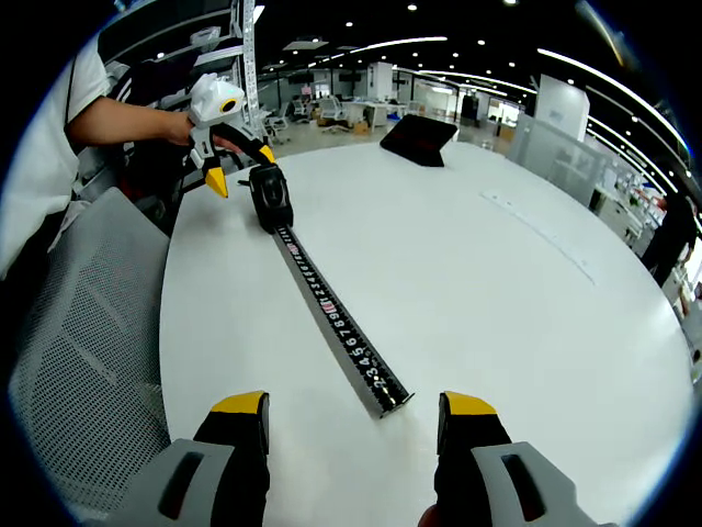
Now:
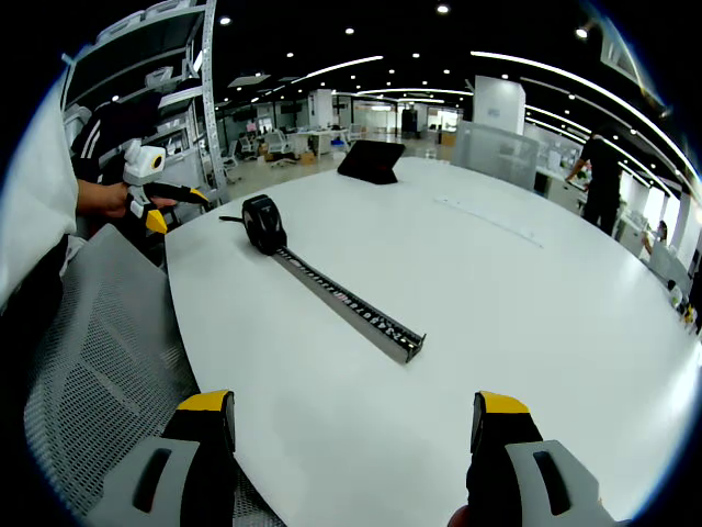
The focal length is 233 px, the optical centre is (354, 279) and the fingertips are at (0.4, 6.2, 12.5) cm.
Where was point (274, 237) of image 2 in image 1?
[277, 214]
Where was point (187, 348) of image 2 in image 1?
[161, 326]
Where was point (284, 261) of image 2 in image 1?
[282, 245]
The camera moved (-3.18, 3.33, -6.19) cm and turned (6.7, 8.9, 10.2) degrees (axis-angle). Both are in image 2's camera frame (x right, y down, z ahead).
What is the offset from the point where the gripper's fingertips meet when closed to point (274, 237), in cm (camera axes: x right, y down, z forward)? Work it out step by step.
In image 1: (277, 214)
Lens distortion: small
Corrected for the turn = (277, 214) rotated by (-6.7, -8.9, -10.2) degrees = (228, 257)
Parallax in x = 228 - 274 = -46 px
Pixels from centre = 228 - 354 = -126 px
Depth = (focal length * move right - pixels from centre * move ahead) / parallax = (233 * (-3.18) - (-126) * (-6.19)) / (-46) = (-740.94 - 779.94) / (-46) = -1520.88 / (-46) = 33.1 cm
Right of the camera ≈ -11.9 cm
Down from the camera ≈ -6.3 cm
Offset = (right, down, depth) - fingertips = (-11.9, -6.3, 33.1) - (0.4, 6.2, 12.5) = (-12.3, -12.5, 20.6) cm
Would closing now pinch that exact spot? no
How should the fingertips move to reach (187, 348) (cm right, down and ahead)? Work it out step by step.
In image 1: (161, 326)
Lens distortion: too large to triangulate
Depth by eye ≈ 20.3 cm
Right of the camera ≈ -18.8 cm
Down from the camera ≈ 7.7 cm
Offset = (right, down, depth) - fingertips = (-18.8, 7.7, 20.3) - (0.4, 6.2, 12.5) = (-19.2, 1.5, 7.8) cm
Would closing now pinch that exact spot? no
